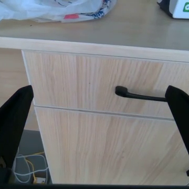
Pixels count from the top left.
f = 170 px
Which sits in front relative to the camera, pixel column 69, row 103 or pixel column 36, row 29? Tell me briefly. pixel column 36, row 29
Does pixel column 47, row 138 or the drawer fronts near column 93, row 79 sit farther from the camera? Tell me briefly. Pixel column 47, row 138.
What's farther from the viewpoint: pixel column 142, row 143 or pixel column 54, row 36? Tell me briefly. Pixel column 142, row 143 is deeper.
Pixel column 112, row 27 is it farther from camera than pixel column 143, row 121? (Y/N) N.
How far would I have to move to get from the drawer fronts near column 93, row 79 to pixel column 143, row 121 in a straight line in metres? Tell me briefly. 0.151 m or so.
